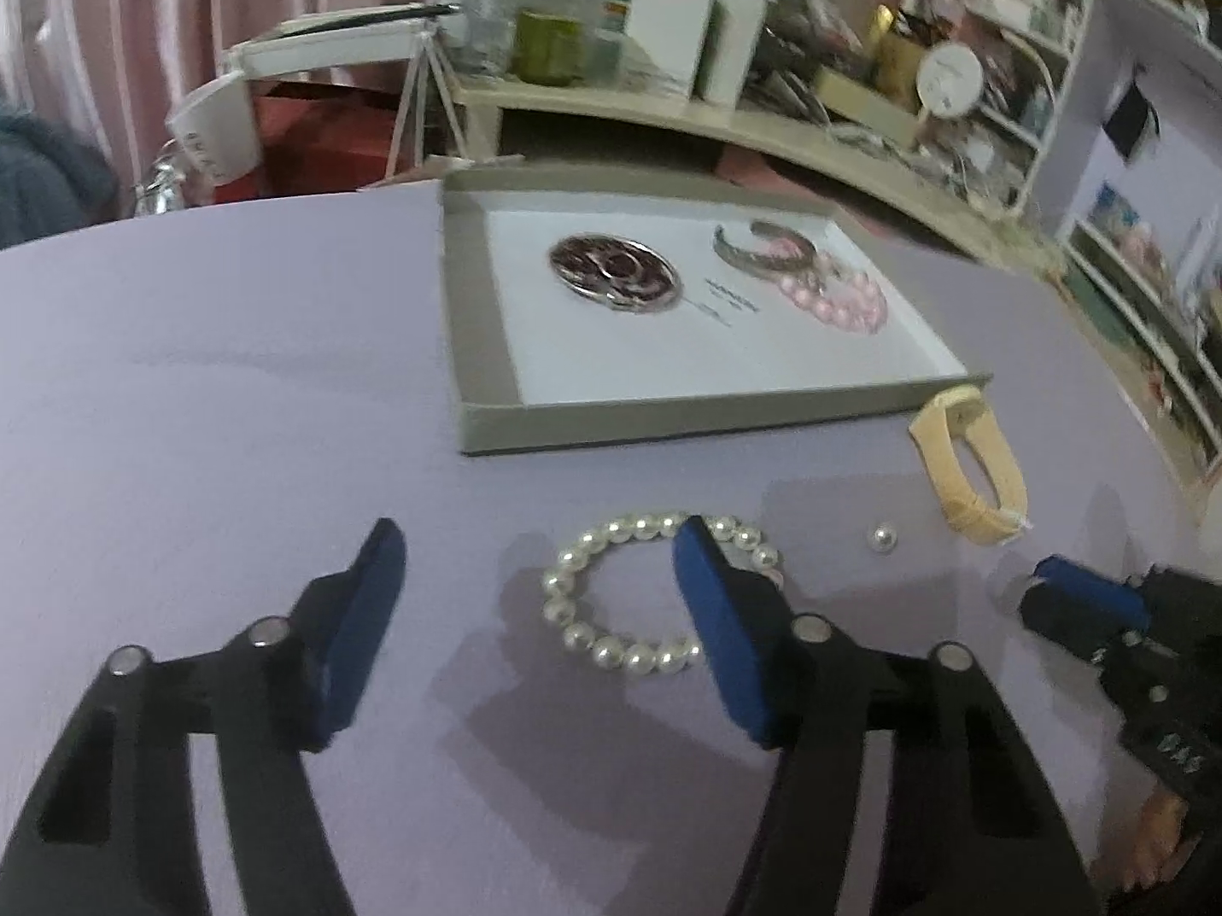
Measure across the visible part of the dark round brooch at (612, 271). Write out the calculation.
Real size ~ 7.2 cm
Endpoints: (549, 253), (679, 290)
Size in pixels = sqrt((679 - 549)**2 + (290 - 253)**2) = 135 px
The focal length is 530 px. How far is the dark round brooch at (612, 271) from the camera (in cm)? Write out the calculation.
Depth = focal length * real size / size in pixels = 530 * 7.2 / 135 = 28.3 cm
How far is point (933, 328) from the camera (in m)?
0.267
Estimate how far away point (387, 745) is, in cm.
11.5
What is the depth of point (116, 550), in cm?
13.6
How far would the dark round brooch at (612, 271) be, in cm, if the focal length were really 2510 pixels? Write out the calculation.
Depth = focal length * real size / size in pixels = 2510 * 7.2 / 135 = 133.9 cm
